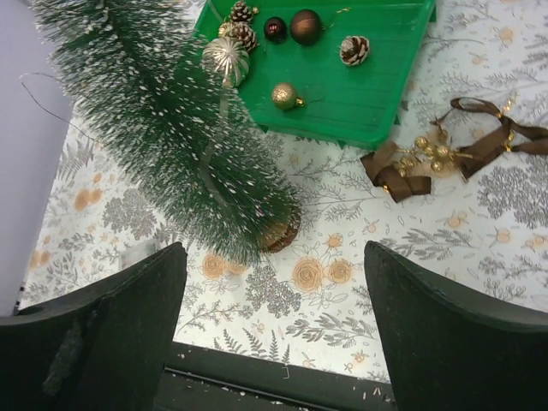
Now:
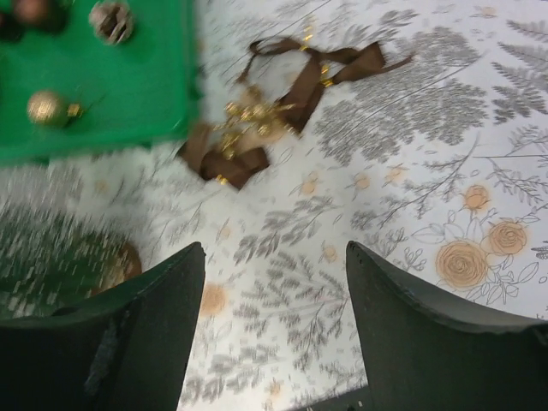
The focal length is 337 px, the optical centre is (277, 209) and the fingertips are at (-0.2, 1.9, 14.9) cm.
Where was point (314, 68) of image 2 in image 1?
[501, 133]
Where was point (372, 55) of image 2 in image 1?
out of view
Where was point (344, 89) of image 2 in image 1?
[520, 158]
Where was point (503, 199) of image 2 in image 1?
out of view
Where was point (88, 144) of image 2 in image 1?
[299, 128]
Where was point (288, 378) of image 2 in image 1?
[373, 356]
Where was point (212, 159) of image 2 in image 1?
[389, 172]
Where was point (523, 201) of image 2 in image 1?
out of view
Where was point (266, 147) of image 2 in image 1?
[433, 179]
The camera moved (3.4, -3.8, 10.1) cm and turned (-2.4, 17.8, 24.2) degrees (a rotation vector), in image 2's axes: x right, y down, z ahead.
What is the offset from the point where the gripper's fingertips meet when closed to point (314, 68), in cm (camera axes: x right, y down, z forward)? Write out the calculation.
In image 1: (501, 133)
Lens distortion: small, but the parallax is too slight for a reliable depth
Depth by eye ≈ 29.2 cm
Right of the camera = (x − centre x) × depth / focal length = (314 − 277) × 29.2 / 337 = 3.2 cm
Down from the camera = (y − centre y) × depth / focal length = (68 − 209) × 29.2 / 337 = -12.2 cm
Offset = (right, down, depth) − fingertips = (3.2, -12.2, 29.2) − (-0.2, 1.9, 14.9) = (3.4, -14.1, 14.3) cm
If I closed now, would that point be between the fingertips? no
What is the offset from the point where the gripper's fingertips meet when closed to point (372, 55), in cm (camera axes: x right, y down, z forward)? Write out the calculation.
In image 1: out of view, so can't triangulate
Depth by eye ≈ 28.3 cm
Right of the camera ≈ 8.0 cm
Down from the camera ≈ -13.1 cm
Offset = (right, down, depth) − fingertips = (8.0, -13.1, 28.3) − (-0.2, 1.9, 14.9) = (8.2, -15.0, 13.4) cm
If I closed now, would that point be between the fingertips? no
